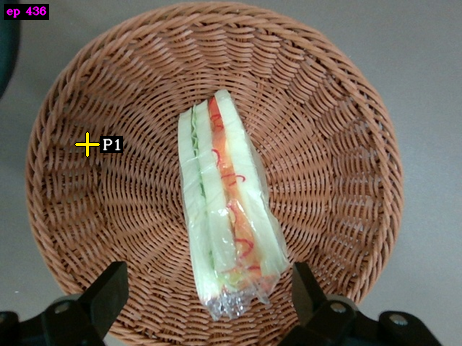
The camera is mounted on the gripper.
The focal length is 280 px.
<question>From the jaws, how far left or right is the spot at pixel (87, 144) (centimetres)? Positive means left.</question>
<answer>11.4</answer>
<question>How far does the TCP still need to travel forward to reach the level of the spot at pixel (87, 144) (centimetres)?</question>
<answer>9.2</answer>
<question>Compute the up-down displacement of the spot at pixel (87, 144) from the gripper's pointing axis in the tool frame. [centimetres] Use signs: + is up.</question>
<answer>6.6</answer>
